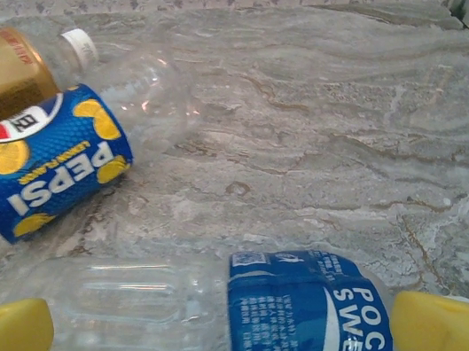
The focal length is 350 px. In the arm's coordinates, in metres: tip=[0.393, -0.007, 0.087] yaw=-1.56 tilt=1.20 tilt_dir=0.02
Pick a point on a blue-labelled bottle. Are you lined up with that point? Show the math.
Blue-labelled bottle: at (309, 318)
Going straight down, the gripper lands at: (223, 330)
Error right in the image ~ 0.026 m
Error up in the image ~ 0.002 m
Image right, in the arm's axes = (cos(yaw), sin(yaw)) = (cos(-1.56), sin(-1.56)) = (0.011, -1.000)
Image up, in the arm's axes = (-sin(yaw), cos(yaw)) = (1.000, 0.011)
Move = error right * image right + error up * image up = 0.026 * (0.011, -1.000) + 0.002 * (1.000, 0.011) = (0.002, -0.026) m
Goal = tip + move = (0.393, -0.007) + (0.002, -0.026) = (0.395, -0.033) m
Distance to move = sqrt(0.002**2 + (-0.026)**2) = 0.026 m
Lined up (within 0.02 m)? 0.026 >= 0.02, so no
